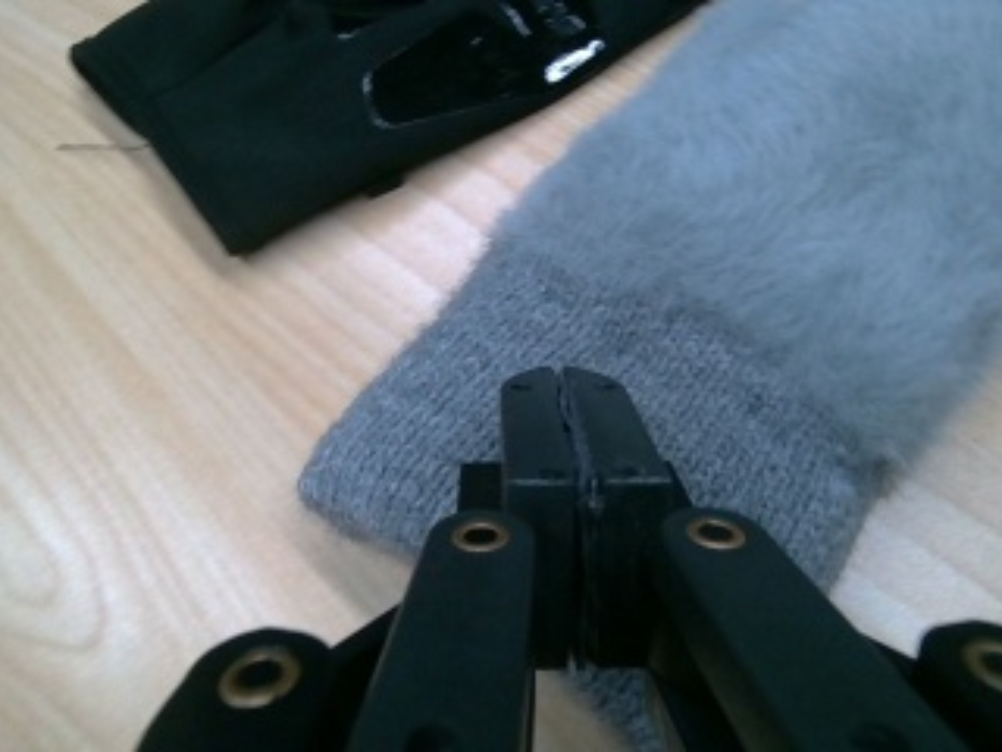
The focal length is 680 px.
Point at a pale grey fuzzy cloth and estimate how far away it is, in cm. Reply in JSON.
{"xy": [784, 249], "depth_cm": 14.4}
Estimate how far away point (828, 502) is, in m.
0.111
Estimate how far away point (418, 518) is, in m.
0.107
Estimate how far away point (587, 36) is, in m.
0.180
